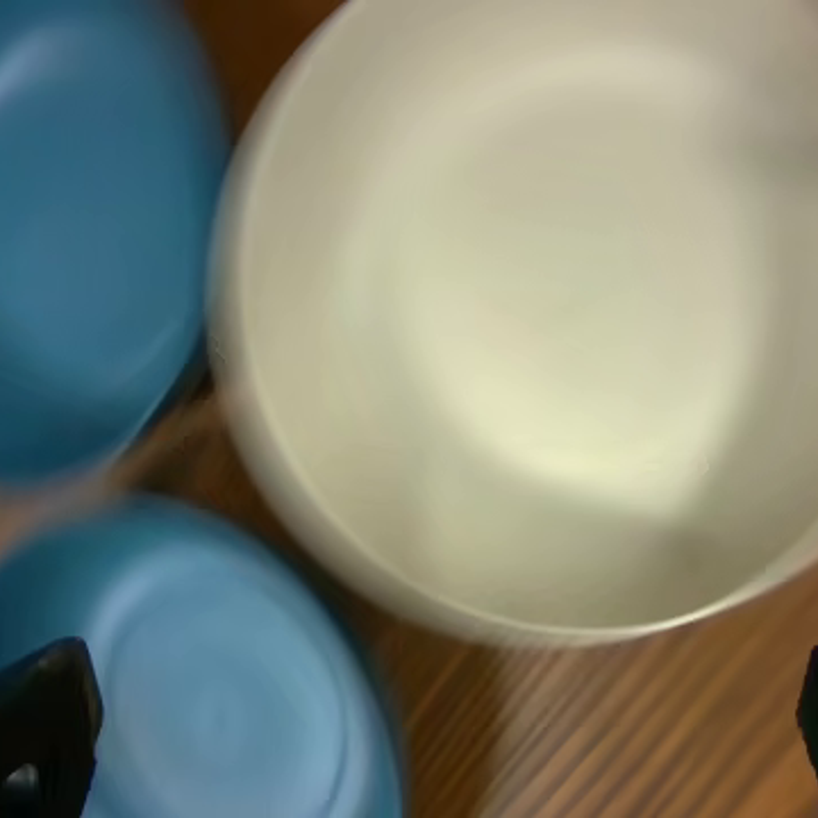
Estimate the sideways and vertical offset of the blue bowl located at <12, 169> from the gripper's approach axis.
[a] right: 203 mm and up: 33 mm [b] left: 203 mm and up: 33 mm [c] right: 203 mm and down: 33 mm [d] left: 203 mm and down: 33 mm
[b] left: 203 mm and up: 33 mm

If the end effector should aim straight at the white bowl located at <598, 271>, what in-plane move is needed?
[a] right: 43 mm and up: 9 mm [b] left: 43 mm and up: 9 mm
[a] right: 43 mm and up: 9 mm

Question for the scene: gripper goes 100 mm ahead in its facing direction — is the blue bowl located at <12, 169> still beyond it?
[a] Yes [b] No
[a] Yes

